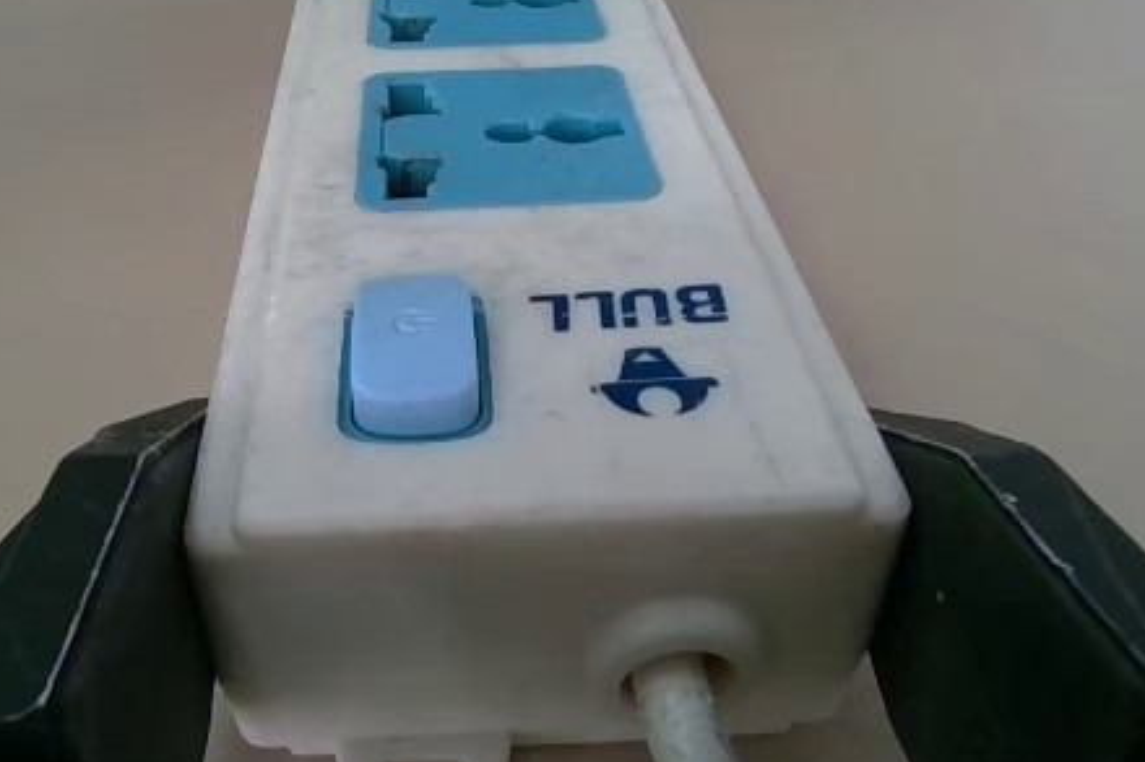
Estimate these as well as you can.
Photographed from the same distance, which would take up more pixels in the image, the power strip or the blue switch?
the power strip
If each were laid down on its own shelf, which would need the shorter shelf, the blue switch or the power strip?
the blue switch
